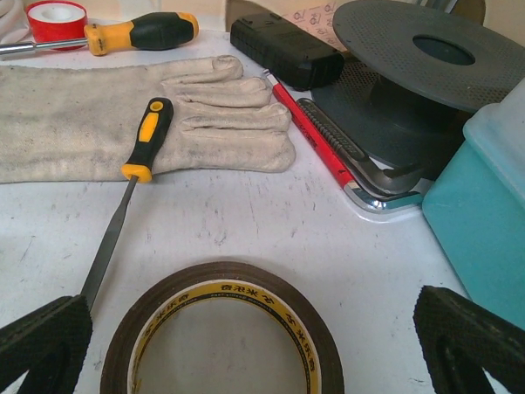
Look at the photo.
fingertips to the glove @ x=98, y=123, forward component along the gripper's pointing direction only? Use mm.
145mm

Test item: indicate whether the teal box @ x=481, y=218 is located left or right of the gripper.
Right

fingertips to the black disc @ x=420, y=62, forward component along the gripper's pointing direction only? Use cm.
20.7cm

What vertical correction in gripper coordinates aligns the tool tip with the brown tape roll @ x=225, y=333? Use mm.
65mm down

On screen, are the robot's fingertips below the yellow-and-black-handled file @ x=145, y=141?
Yes

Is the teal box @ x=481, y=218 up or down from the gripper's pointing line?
Down

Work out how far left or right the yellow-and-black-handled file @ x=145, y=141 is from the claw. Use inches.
2.4in to the left

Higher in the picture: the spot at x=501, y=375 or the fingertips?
The fingertips

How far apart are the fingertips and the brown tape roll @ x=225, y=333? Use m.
0.081m

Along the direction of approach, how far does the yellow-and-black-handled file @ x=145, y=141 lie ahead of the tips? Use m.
0.123m

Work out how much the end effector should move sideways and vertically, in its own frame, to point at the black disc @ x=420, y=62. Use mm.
131mm to the right; 45mm up

